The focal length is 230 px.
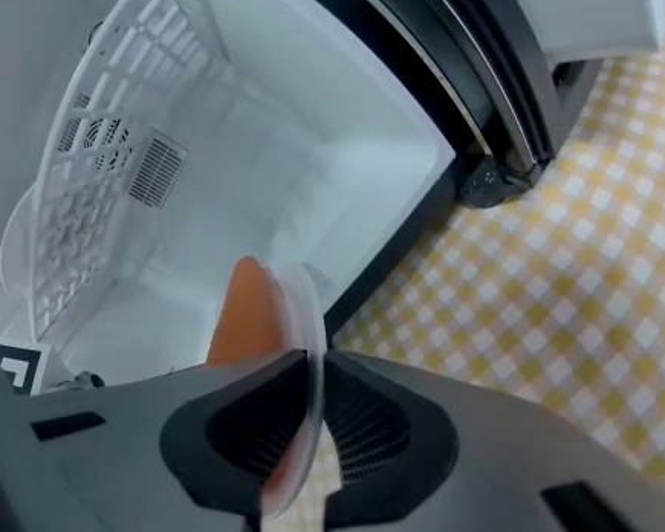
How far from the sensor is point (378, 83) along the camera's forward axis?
9.8cm

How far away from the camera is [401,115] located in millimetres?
116

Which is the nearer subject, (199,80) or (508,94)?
(508,94)

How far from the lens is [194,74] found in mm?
190

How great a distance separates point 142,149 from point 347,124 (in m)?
0.256

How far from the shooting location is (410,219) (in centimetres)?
14.4

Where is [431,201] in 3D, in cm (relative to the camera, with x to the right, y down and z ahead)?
(6.5, -4.1, 14.1)

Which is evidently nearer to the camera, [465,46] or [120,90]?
[465,46]

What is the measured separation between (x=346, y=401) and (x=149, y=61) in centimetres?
27.6

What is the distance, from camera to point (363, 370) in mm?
87

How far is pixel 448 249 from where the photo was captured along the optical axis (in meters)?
0.164

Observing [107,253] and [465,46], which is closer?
[465,46]

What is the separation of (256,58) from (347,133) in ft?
0.362

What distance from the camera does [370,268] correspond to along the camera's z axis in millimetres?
156

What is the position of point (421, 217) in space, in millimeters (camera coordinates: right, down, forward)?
(59, -31, 146)

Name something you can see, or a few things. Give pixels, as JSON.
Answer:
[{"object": "carrot", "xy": [245, 311]}]

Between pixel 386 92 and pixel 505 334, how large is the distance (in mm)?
148

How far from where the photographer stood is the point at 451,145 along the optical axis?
0.124m
